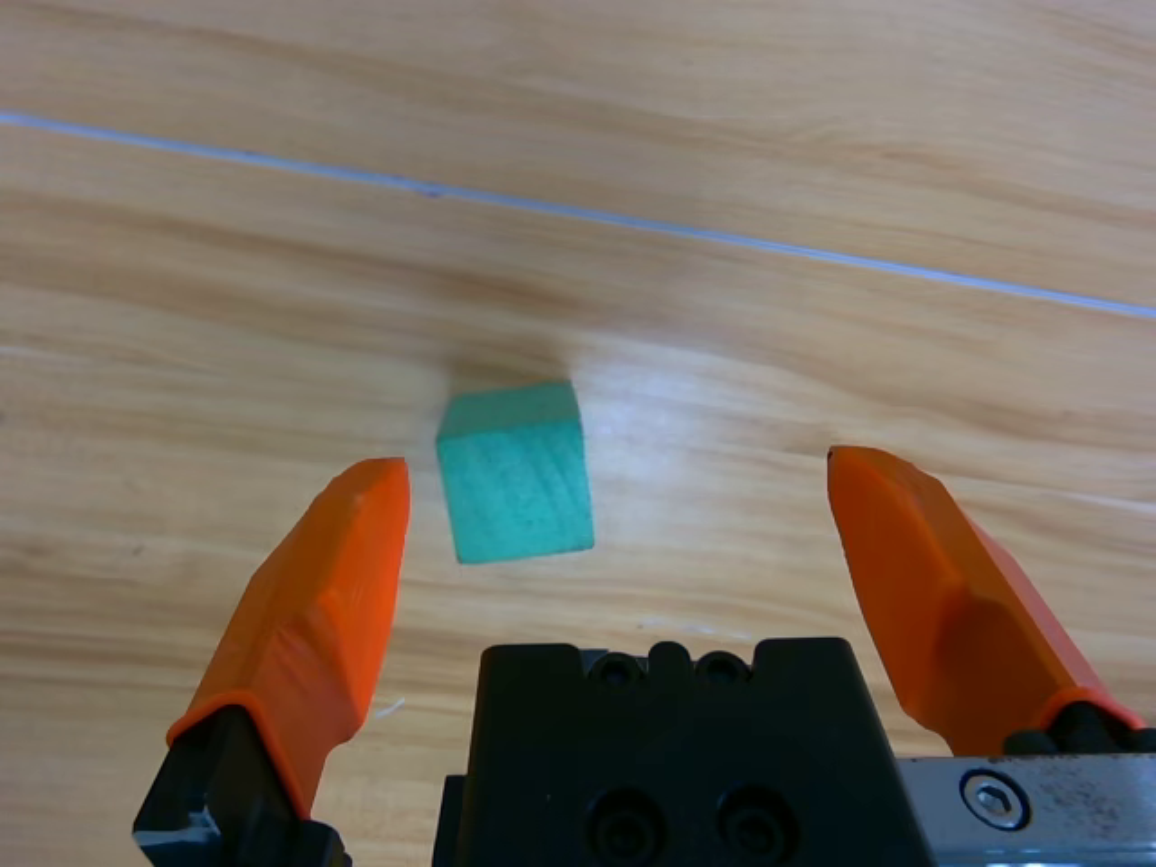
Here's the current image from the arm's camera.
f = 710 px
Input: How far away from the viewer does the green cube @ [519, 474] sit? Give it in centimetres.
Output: 19.7 cm.
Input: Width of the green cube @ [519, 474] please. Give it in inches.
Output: My estimate is 1.5 in.
